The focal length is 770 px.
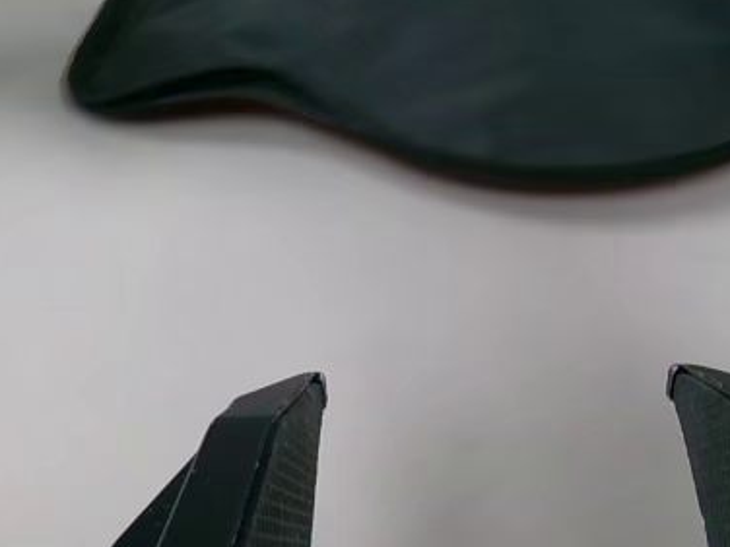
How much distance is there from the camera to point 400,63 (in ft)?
0.86

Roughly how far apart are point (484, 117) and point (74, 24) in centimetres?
19.0

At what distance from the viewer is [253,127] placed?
0.27m

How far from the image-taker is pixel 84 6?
339 mm

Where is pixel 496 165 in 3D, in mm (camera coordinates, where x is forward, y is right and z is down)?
(224, 38, -31)

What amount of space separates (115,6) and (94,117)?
0.178 feet

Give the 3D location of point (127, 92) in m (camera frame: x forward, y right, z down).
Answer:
(0.275, -0.082, -0.062)

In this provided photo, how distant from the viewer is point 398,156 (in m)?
0.24

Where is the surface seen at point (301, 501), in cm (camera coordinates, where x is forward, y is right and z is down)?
(8.4, -0.7, 2.5)

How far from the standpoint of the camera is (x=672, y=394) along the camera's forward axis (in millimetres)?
105

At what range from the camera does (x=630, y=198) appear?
0.22m

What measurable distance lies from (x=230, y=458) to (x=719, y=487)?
0.180 ft

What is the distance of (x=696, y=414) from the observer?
9.3cm

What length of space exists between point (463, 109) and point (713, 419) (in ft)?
0.56

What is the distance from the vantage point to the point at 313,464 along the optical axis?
0.316ft

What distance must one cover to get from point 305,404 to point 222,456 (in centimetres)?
2.0

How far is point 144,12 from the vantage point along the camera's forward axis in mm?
307
